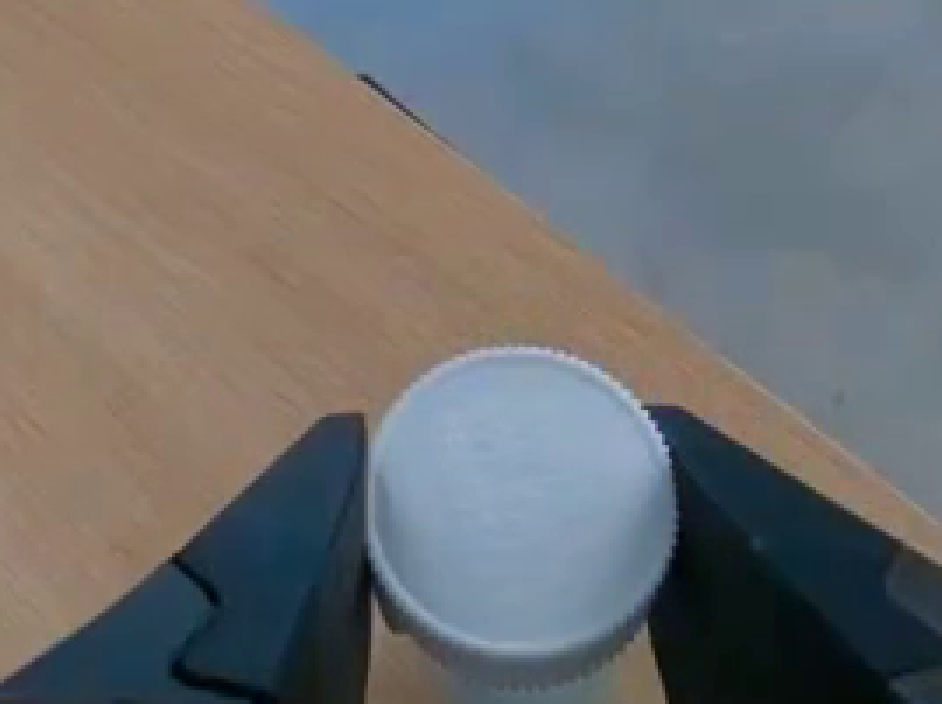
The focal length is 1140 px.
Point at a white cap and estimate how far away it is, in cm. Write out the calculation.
Location: (516, 509)
Endpoints: (441, 664), (590, 366)
Size in the image = sqrt((590 - 441)^2 + (664 - 366)^2) = 333 px
Real size: about 2.7 cm
Distance = focal length * real size / size in the image = 1140 * 2.7 / 333 = 9.2 cm
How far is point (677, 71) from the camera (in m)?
1.467
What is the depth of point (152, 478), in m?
0.157
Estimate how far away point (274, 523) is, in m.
0.080
